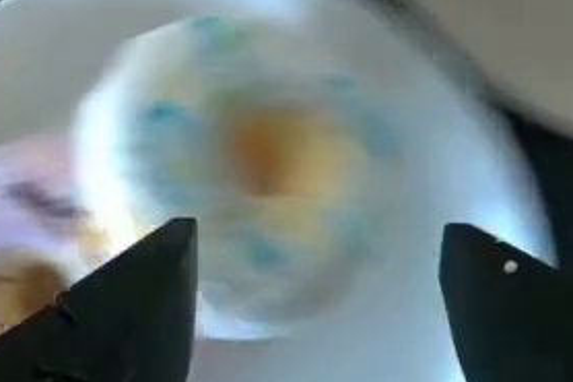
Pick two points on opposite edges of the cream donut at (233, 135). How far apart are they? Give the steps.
Physical span ~ 7.9 cm
Edges: (113, 58), (355, 273)
Span in the image = sqrt((355 - 113)**2 + (273 - 58)**2) = 324 px
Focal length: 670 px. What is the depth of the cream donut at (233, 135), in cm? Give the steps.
Distance from the camera = focal length * physical span / span in the image = 670 * 7.9 / 324 = 16.3 cm
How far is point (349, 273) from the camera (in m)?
0.163
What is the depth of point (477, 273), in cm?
9.1
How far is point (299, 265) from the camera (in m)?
0.156
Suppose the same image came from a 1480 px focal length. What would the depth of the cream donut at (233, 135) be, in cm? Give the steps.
Distance from the camera = focal length * physical span / span in the image = 1480 * 7.9 / 324 = 36.1 cm
